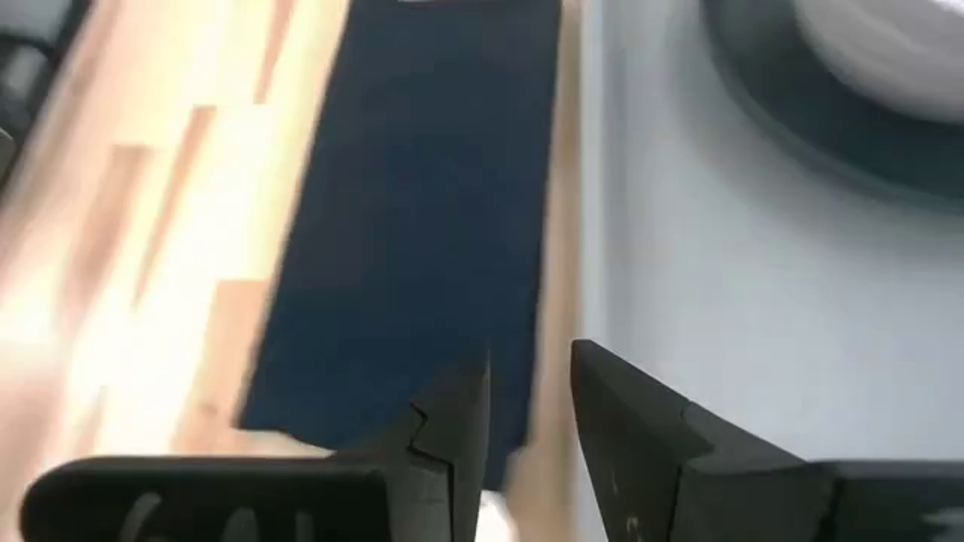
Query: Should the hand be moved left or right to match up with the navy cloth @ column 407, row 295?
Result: left
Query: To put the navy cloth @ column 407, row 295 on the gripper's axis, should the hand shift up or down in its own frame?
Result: down
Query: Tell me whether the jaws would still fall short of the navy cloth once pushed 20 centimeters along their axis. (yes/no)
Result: no
